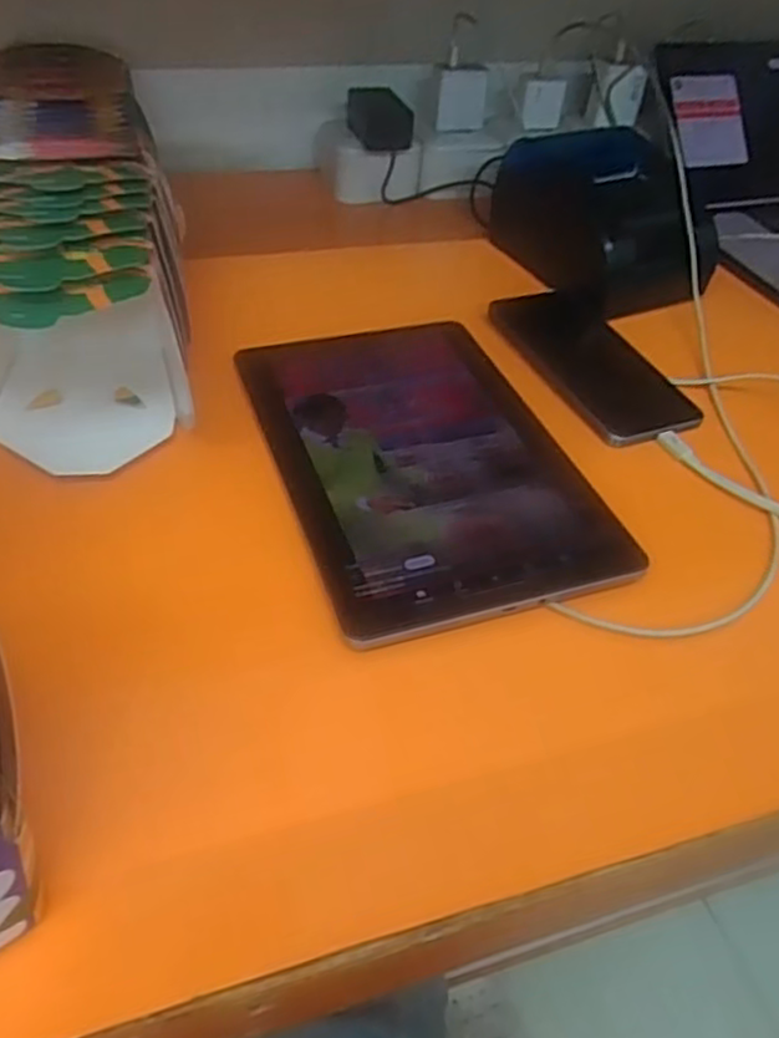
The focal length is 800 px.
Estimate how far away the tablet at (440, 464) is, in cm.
47.5
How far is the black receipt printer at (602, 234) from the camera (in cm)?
63.8
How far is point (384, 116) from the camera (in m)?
0.693
